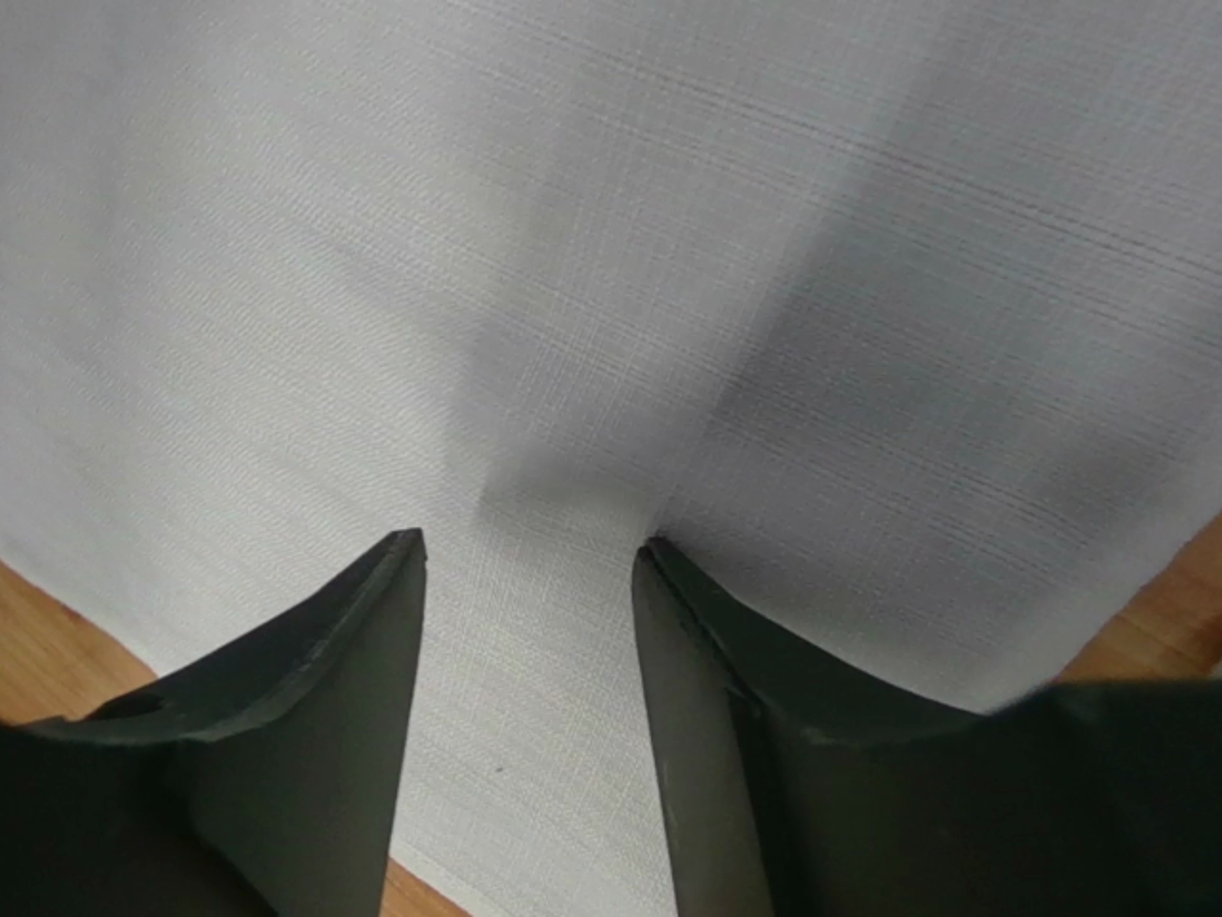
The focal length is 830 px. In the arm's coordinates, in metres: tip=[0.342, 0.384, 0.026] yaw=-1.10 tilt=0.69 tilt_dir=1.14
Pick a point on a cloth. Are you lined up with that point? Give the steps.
Cloth: pixel (846, 287)
Spot straight below the gripper: (558, 525)
Offset right in the image ≈ 0.047 m
Offset up in the image ≈ 0.049 m
Image right, in the arm's axes = (cos(yaw), sin(yaw)) = (cos(-1.10), sin(-1.10)) = (0.454, -0.891)
Image up, in the arm's axes = (-sin(yaw), cos(yaw)) = (0.891, 0.454)
Move = offset right × image right + offset up × image up = 0.047 × (0.454, -0.891) + 0.049 × (0.891, 0.454) = (0.065, -0.020) m
Target = tip + move = (0.342, 0.384) + (0.065, -0.020) = (0.407, 0.364) m
Length of the move = √(0.065² + (-0.020)²) = 0.068 m
Lined up (within 0.02 m)? 0.068 ≥ 0.02, so no
